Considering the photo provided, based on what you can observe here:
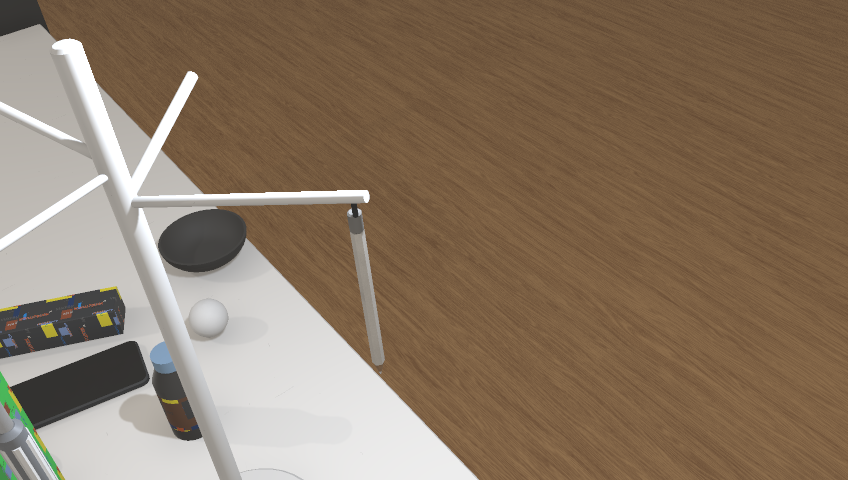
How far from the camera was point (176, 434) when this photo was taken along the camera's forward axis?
82.5 centimetres

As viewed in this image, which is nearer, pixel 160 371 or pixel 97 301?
pixel 160 371

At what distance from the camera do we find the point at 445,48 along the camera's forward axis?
294.2 cm

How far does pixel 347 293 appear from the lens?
2.008 metres

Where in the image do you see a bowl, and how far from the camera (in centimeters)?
[203,240], 106.2 centimeters

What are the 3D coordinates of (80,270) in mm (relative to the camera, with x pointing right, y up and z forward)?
(-428, -38, 1041)

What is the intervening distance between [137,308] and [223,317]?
132 millimetres

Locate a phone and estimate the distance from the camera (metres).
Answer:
[82, 384], 0.882 metres

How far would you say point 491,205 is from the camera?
2.230 m

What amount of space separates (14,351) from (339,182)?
4.854ft

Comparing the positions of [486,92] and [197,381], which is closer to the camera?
[197,381]

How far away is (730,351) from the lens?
1.778m

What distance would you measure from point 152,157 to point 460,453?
123.6 cm

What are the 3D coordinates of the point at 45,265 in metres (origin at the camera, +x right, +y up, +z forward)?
(-0.478, -0.032, 1.054)

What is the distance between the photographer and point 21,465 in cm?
43.9

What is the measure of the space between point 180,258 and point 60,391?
22.3cm

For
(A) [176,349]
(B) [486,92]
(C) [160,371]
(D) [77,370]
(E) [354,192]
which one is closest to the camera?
(E) [354,192]

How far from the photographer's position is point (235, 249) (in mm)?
1000

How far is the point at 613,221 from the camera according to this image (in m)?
2.140
